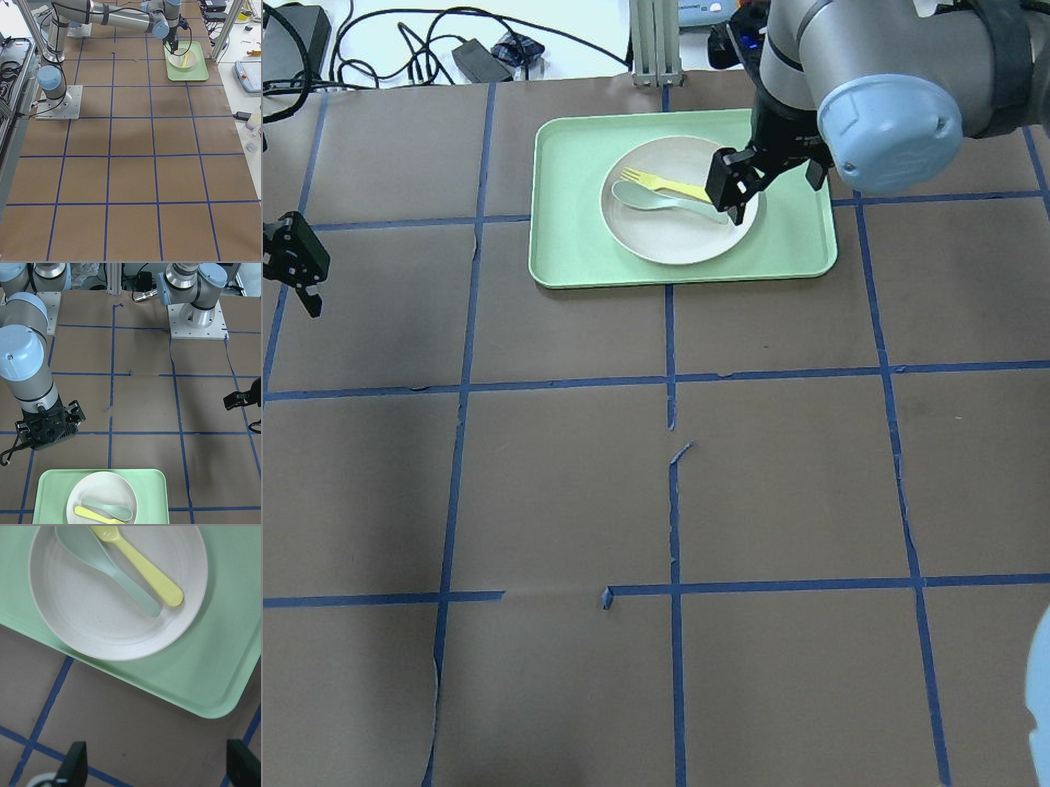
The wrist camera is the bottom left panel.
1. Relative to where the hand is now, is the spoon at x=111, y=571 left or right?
left
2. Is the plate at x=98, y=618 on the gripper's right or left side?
left
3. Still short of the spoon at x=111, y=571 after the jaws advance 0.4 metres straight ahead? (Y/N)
N
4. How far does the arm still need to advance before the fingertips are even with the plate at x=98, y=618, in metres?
0.155 metres
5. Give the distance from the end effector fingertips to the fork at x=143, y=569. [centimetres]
21.2 centimetres
